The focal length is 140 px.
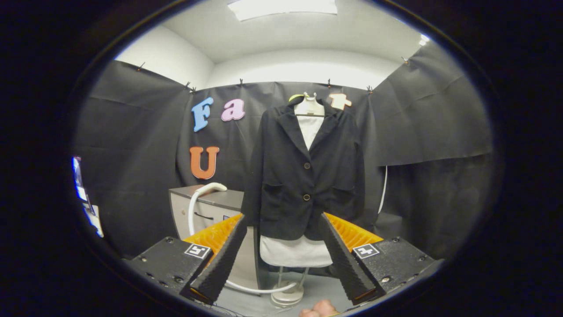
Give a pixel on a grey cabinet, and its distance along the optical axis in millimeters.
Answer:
(206, 209), 534 millimeters

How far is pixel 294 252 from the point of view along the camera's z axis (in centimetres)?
45.6

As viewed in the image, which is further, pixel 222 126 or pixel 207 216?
pixel 222 126

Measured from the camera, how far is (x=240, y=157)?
1038 millimetres

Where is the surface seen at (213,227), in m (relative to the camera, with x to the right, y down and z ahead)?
(-0.065, 0.070, 0.102)

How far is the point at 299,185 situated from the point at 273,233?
236 millimetres

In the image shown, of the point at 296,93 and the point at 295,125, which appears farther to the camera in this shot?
the point at 296,93

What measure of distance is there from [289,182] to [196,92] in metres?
1.383

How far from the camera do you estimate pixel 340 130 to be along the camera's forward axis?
532mm

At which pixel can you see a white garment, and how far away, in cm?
[295,251], 45.7 cm

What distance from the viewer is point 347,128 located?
0.534m

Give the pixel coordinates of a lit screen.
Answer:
(79, 178)

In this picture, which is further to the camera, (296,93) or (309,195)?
(296,93)

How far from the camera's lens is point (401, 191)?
714 mm

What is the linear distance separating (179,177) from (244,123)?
818mm

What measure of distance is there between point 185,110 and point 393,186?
193.5 centimetres

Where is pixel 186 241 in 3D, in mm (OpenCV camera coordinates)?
(-72, 68, 66)

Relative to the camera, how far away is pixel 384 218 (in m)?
0.821

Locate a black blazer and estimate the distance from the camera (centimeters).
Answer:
(303,176), 50.4 centimeters

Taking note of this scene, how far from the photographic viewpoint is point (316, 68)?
1192 mm

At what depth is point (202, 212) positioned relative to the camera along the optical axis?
0.535 m
